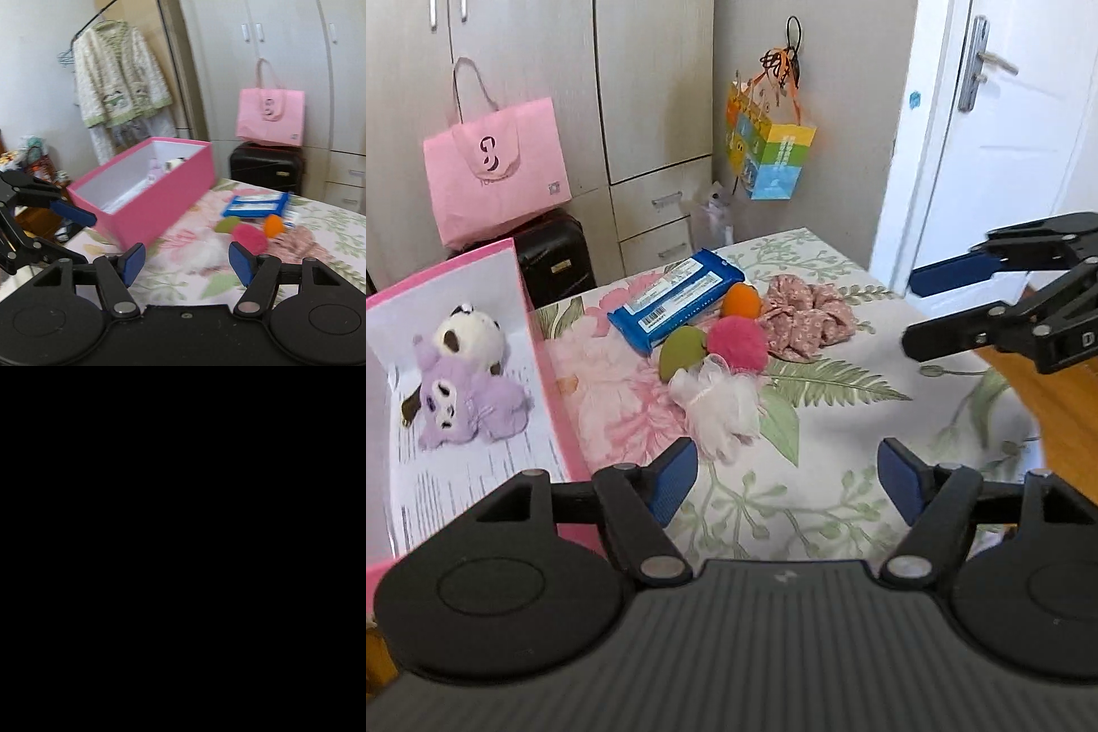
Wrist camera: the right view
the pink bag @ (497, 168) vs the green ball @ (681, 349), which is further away pink bag
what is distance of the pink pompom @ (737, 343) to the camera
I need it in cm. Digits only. 35.8
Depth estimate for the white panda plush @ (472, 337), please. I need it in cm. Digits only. 29.9
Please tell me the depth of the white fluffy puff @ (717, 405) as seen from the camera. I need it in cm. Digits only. 30.7
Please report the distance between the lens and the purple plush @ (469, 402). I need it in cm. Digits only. 26.8
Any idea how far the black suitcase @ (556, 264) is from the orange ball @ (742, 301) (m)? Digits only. 0.624
